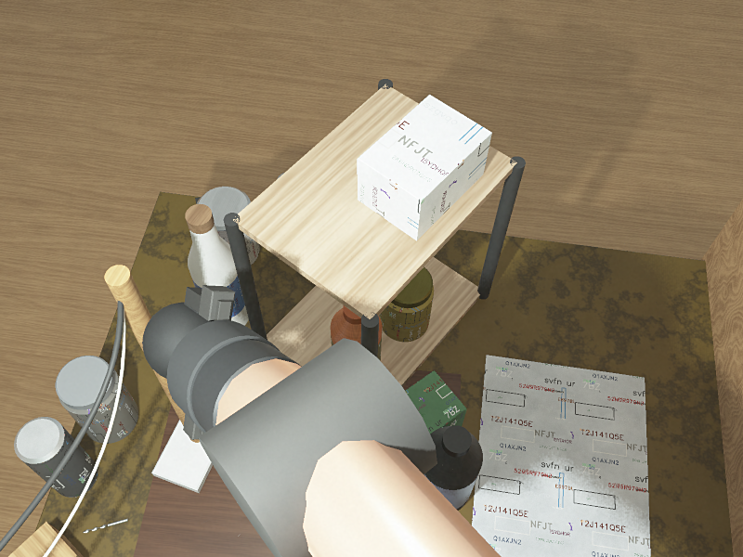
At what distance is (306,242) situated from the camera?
0.790 metres

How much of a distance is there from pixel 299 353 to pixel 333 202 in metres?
0.282

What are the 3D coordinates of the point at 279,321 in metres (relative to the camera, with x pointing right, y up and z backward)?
(-0.127, -0.059, -1.066)

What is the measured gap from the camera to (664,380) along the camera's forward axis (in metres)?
1.027

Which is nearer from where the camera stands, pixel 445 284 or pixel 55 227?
pixel 445 284

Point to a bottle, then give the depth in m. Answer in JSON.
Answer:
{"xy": [455, 463], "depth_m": 0.817}

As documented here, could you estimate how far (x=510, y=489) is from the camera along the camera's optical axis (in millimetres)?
947

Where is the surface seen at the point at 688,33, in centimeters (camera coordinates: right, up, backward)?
(97.3, 75.1, -238.3)

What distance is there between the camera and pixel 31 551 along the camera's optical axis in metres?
0.849

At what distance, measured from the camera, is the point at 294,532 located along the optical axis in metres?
0.403

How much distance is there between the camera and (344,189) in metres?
0.826

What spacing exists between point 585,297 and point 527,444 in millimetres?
239

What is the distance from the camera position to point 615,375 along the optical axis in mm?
1029

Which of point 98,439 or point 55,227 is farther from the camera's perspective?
point 55,227

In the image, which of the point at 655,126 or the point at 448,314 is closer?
the point at 448,314

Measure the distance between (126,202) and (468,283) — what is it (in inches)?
48.27

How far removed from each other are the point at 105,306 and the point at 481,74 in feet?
4.076

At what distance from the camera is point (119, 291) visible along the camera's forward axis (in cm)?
64.7
